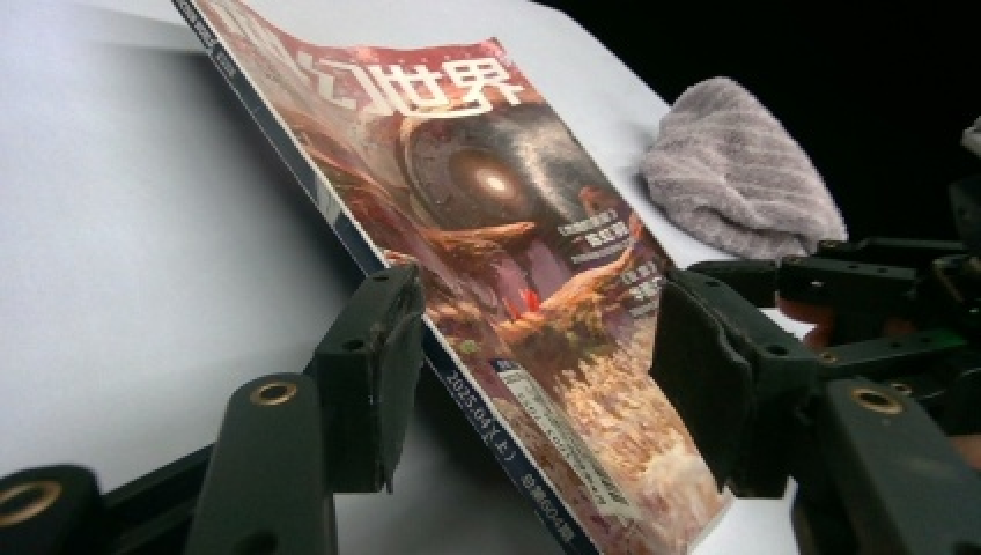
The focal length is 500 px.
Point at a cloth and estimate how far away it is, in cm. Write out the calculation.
Location: (734, 179)
Endpoints: (694, 236), (791, 140)
Apparent size = sqrt((791 - 694)^2 + (236 - 140)^2) = 136 px
Real size ≈ 8.9 cm
Distance = focal length * real size / apparent size = 500 * 8.9 / 136 = 32.7 cm
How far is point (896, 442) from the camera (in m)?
0.058
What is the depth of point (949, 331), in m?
0.174
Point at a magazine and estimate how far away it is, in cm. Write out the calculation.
Location: (452, 179)
Endpoints: (360, 45), (705, 529)
Apparent size = sqrt((705 - 360)^2 + (529 - 45)^2) = 594 px
Real size ≈ 25.5 cm
Distance = focal length * real size / apparent size = 500 * 25.5 / 594 = 21.5 cm
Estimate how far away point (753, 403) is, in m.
0.074
